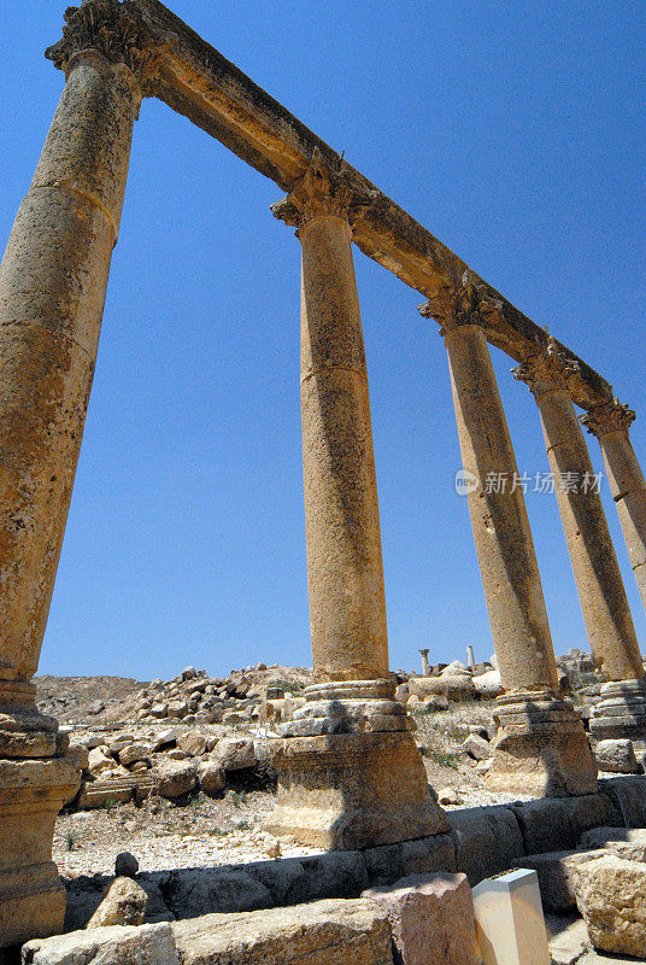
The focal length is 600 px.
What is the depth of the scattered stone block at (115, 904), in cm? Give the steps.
Edges: (90, 918), (144, 918)
Real size ~ 30.3 cm
Size in the image = 144 - 90 = 54 px
Distance = focal length * real size / size in the image = 600 * 30.3 / 54 = 336.7 cm
